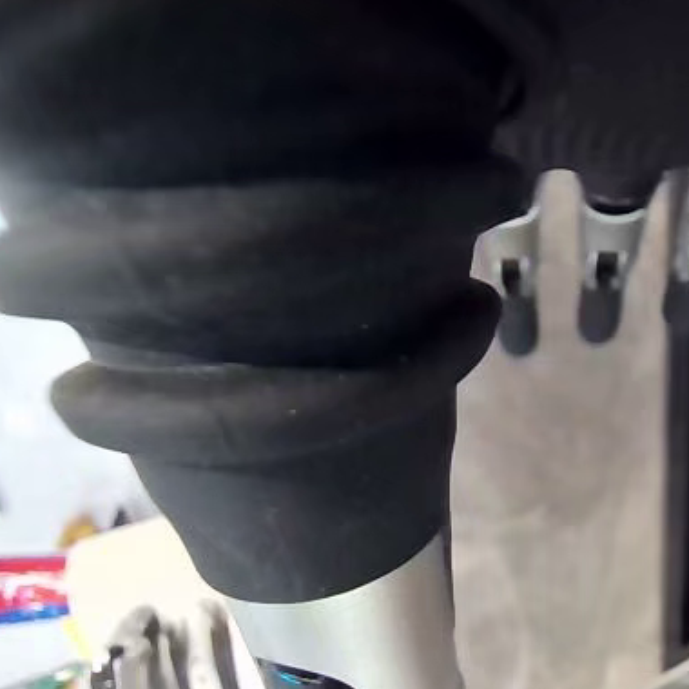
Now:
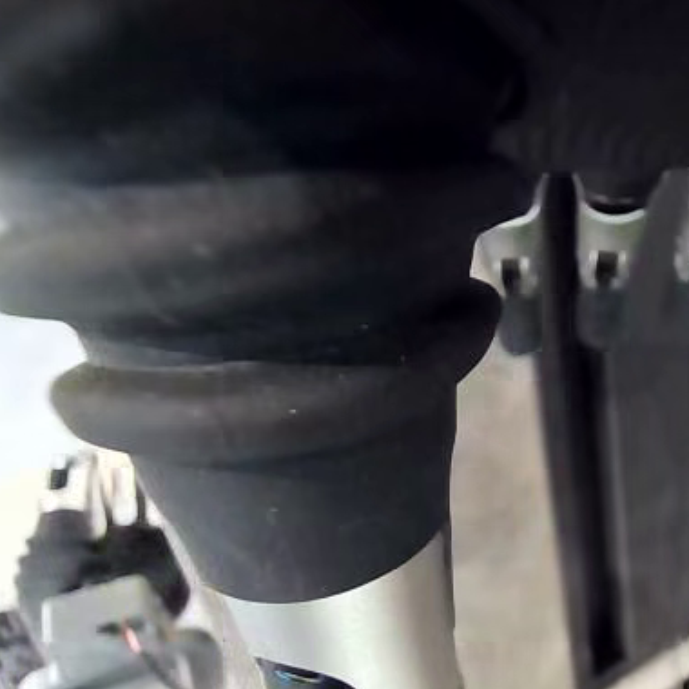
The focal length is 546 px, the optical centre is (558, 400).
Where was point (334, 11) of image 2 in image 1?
on the gripper
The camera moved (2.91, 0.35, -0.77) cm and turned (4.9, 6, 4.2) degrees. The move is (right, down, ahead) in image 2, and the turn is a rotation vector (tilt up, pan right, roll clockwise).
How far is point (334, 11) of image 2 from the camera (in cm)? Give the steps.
Same point in image 1: it moves with the camera, so can't triangulate
Depth ≈ 3.6 cm
